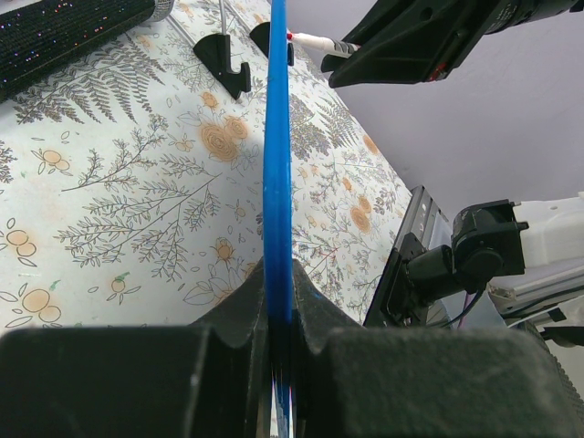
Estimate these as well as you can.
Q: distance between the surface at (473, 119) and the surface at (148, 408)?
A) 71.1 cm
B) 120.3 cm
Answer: A
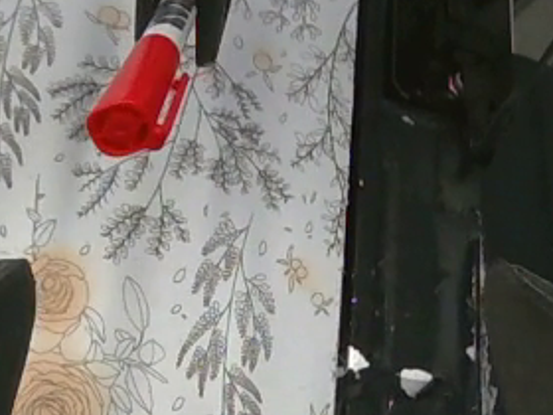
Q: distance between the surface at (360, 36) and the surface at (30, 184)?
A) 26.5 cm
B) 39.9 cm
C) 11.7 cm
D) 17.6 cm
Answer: D
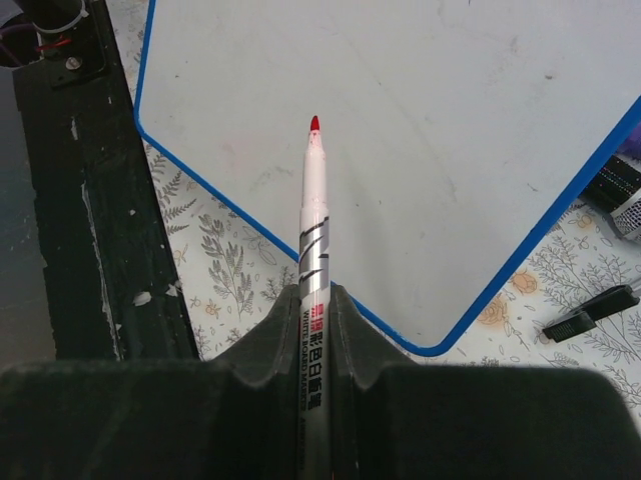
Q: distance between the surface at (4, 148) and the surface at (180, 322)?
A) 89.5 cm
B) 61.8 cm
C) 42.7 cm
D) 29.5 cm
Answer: D
